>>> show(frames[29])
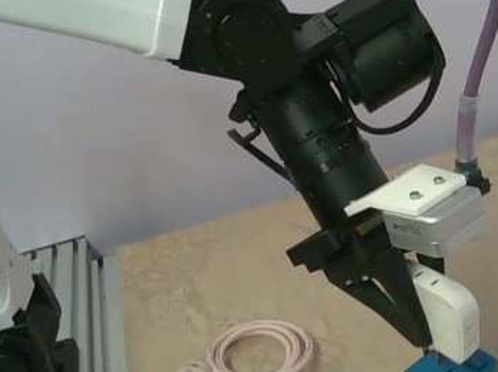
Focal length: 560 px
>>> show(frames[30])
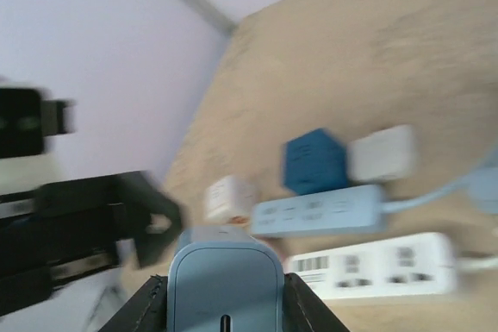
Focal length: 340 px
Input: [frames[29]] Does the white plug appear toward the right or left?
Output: right
